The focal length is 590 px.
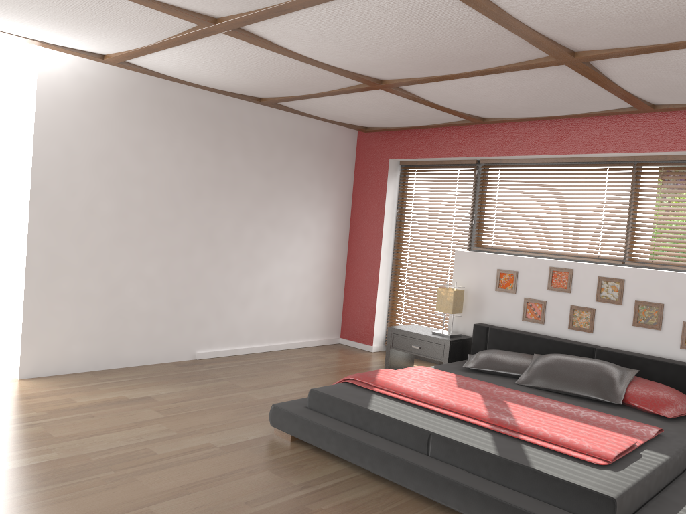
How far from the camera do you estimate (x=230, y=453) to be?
131 inches

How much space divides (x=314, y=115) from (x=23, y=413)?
11.5ft

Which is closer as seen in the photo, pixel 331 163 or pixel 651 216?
pixel 651 216

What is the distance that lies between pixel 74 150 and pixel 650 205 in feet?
14.9

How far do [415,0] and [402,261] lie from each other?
3.97 metres

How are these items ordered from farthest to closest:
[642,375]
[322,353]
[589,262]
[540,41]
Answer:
[322,353] → [589,262] → [642,375] → [540,41]

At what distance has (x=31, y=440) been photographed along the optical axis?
10.8ft

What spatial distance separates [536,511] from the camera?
8.24 feet

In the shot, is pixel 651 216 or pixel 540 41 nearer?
pixel 540 41

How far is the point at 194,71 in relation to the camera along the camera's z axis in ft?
13.8

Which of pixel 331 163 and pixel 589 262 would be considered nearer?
pixel 589 262

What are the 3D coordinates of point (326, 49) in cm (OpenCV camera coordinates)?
(-10, -121, 344)

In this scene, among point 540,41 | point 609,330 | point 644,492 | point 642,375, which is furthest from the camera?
point 609,330

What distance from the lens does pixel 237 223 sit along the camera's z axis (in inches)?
223

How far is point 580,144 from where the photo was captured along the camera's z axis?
4.96 metres

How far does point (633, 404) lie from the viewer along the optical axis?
12.5 feet

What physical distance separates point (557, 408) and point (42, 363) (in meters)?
3.68

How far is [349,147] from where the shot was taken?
6646 mm

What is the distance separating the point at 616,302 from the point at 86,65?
4.47m

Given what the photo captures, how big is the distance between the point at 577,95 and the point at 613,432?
7.24 feet

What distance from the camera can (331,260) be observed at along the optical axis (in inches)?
260

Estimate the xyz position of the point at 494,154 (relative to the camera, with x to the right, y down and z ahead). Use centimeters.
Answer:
(141, -95, 551)

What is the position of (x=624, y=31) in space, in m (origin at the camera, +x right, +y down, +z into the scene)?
(1.31, -1.05, 2.77)
